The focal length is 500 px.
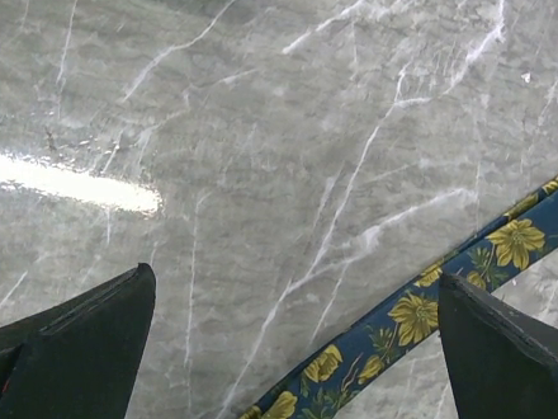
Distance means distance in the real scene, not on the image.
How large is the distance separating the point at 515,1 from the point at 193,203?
0.976ft

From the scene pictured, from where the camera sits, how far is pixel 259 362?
293mm

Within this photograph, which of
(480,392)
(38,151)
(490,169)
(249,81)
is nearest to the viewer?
(480,392)

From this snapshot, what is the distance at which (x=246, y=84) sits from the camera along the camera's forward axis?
31.0 cm

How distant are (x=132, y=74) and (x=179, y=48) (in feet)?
0.104

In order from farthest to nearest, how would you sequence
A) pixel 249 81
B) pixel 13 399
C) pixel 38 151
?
pixel 249 81 > pixel 38 151 > pixel 13 399

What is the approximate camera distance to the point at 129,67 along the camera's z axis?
0.291m

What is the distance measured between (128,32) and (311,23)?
0.114m

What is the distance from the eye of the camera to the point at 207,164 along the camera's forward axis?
0.297m

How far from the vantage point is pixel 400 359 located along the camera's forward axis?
0.318 meters

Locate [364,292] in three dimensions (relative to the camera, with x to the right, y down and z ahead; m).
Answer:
(0.055, 0.054, 0.316)

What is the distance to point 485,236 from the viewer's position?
33.3 centimetres

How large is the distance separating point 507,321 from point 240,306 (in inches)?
8.22

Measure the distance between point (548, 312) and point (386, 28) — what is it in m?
0.241

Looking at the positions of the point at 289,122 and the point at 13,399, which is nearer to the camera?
the point at 13,399

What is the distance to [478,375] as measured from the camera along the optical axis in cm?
10.9

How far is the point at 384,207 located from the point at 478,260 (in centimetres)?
7.3

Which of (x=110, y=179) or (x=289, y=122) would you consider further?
(x=289, y=122)

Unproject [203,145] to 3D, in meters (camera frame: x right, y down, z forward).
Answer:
(-0.044, -0.038, 0.298)

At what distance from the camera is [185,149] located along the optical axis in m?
0.295

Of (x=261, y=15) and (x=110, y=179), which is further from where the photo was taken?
(x=261, y=15)

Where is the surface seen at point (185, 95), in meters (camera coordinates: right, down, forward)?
(-0.054, -0.067, 0.298)

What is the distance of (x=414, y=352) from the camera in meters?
0.321
